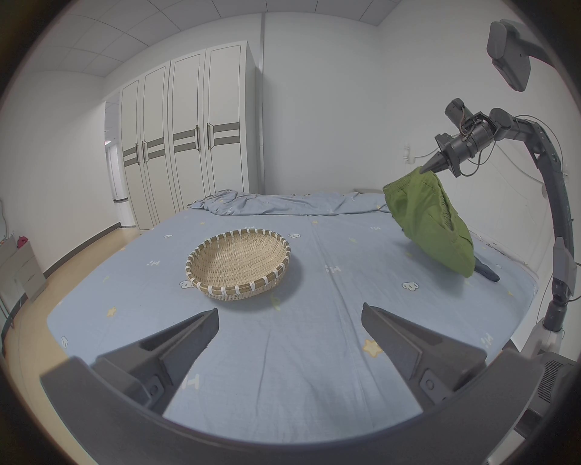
camera to the surface at (x=408, y=139) distance pls
Use a full sentence.
=> The photo places the surface at (x=408, y=139) at a depth of 116.7 centimetres.
What's the depth to the surface at (x=342, y=351)? Use a full sentence.
=> The surface at (x=342, y=351) lies at roughly 22.5 centimetres from the camera.
Does the surface at (x=154, y=180) appear closer to the camera than the surface at (x=377, y=364) in this picture? Yes or no?
=> no
I'd like to know which is nearer the camera: the surface at (x=150, y=252) or the surface at (x=146, y=218). Use a full sentence.
=> In the comparison between the surface at (x=150, y=252) and the surface at (x=146, y=218), the closer to the camera is the surface at (x=150, y=252).
What distance is there between the surface at (x=377, y=364) and the surface at (x=271, y=117)? Use a full sentence.
=> Measured point to point, the surface at (x=377, y=364) and the surface at (x=271, y=117) are 205.8 centimetres apart.
